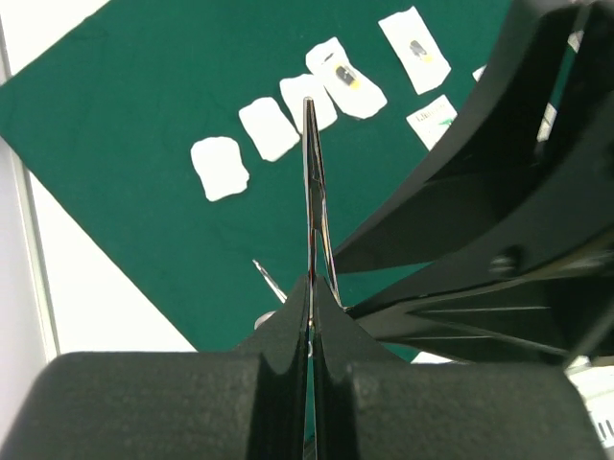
depth of point (452, 156) = 12.6 centimetres
depth of point (278, 178) = 45.3 centimetres
depth of point (37, 154) = 45.3 centimetres
